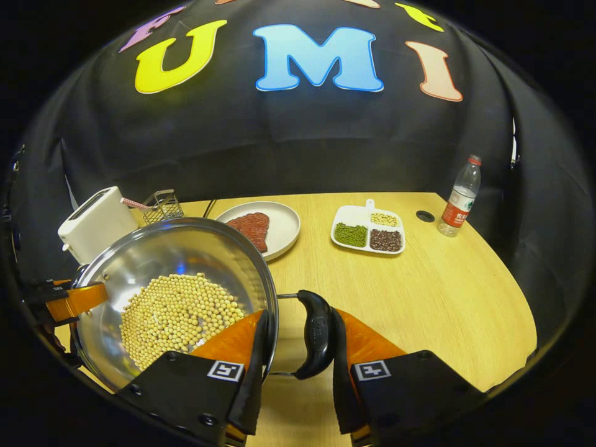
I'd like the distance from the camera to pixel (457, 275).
Approx. 29.4 centimeters.

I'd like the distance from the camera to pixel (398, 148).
Approx. 51.9 centimeters.

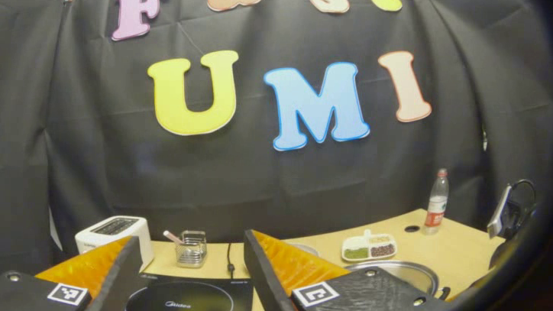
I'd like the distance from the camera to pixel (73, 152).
Approx. 75.2 centimeters.

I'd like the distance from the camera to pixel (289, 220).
Approx. 90.8 centimeters.

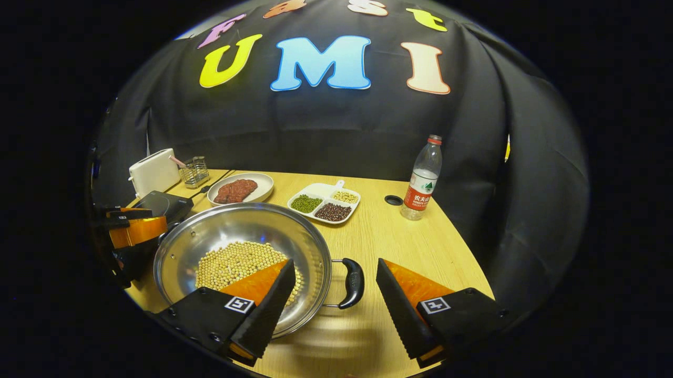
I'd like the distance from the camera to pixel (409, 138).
Approx. 53.9 centimeters.

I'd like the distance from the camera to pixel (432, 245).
Approx. 30.4 centimeters.

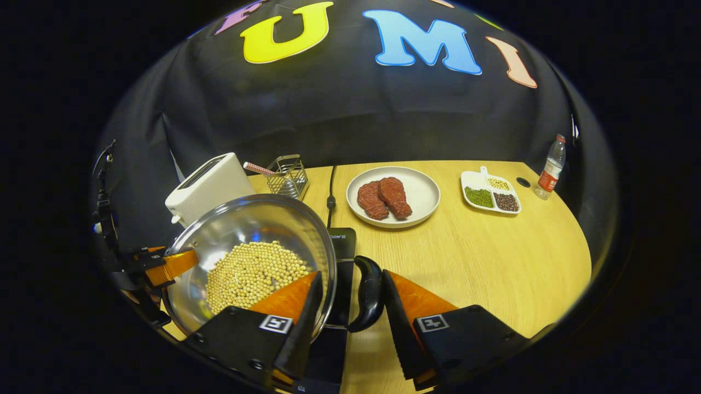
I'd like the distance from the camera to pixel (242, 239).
Approx. 23.4 centimeters.

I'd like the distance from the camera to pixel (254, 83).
Approx. 37.2 centimeters.

